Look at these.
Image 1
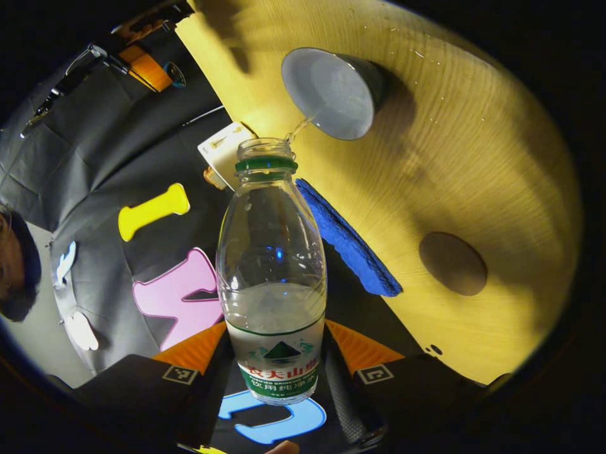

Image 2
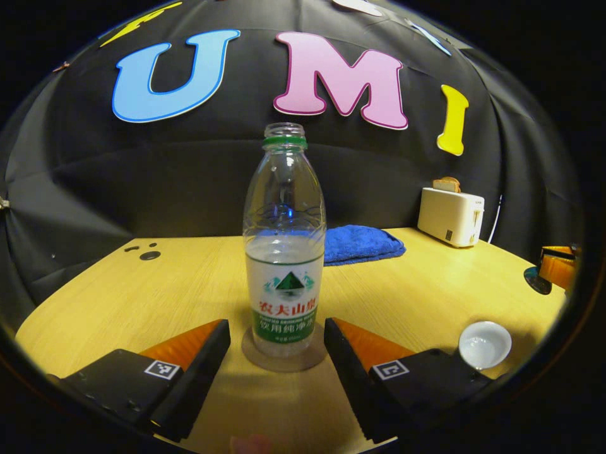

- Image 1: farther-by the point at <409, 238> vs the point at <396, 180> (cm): 5
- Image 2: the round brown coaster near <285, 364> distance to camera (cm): 15
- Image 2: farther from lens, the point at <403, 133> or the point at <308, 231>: point at <403, 133>
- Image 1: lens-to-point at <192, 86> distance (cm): 45
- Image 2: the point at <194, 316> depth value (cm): 21
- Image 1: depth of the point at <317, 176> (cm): 36
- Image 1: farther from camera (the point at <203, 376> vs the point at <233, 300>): point at <233, 300>
